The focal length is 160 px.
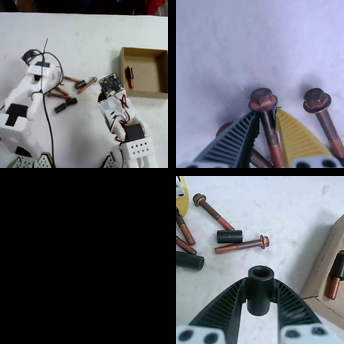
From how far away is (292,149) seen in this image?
0.09m

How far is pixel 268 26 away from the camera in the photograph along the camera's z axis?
0.11m

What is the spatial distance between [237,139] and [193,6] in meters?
0.09

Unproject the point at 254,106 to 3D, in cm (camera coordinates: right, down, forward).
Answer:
(-0.4, 1.6, 11.2)

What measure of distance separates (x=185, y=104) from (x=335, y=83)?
0.12 meters

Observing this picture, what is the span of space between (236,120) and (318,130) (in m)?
0.07

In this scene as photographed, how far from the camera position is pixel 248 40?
4.46 inches

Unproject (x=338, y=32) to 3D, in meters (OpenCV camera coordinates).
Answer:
(0.058, -0.039, 0.115)

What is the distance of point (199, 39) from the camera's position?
4.40 inches

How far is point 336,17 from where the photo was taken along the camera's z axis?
0.11 meters

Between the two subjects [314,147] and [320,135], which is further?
[320,135]

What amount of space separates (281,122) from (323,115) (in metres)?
0.04

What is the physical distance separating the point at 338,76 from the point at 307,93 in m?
0.03

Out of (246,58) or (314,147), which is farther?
(246,58)

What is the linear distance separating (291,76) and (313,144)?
54 millimetres

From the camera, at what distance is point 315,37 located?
0.12 meters

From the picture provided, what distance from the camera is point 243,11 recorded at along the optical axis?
10.7cm

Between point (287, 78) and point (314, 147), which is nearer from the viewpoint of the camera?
point (314, 147)

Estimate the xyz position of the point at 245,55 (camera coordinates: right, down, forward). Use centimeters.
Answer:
(-1.1, -2.1, 11.7)

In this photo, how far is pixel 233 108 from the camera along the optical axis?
130 millimetres

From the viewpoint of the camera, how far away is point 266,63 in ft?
0.39
